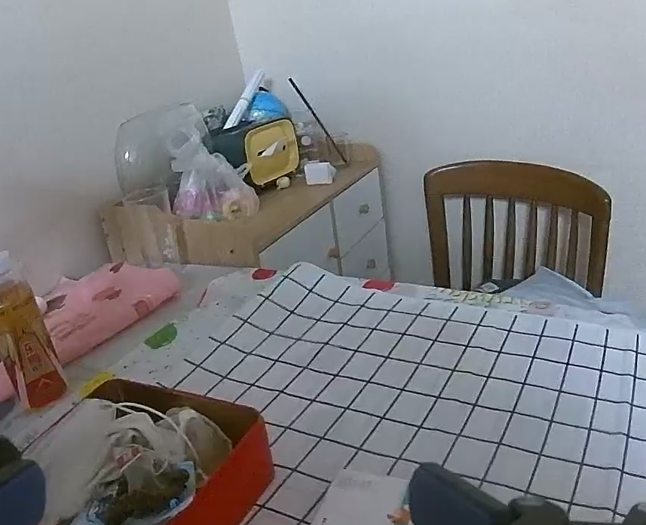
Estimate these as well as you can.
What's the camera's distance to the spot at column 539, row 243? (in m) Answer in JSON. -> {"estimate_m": 1.240}
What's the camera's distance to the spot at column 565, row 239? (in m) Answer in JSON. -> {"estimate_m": 1.168}
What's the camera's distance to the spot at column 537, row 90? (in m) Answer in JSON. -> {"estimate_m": 1.170}
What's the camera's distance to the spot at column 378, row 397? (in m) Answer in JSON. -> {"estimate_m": 0.543}
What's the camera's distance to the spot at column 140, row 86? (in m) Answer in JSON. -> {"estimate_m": 1.131}
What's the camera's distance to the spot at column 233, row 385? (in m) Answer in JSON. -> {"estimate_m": 0.593}
